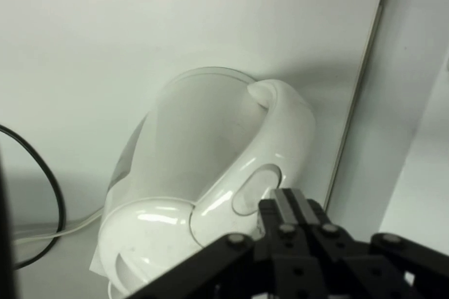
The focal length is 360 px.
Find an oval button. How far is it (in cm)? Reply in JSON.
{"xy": [263, 180], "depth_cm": 19.3}
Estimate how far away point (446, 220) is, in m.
0.29
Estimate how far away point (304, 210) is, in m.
0.15
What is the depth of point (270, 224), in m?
0.14
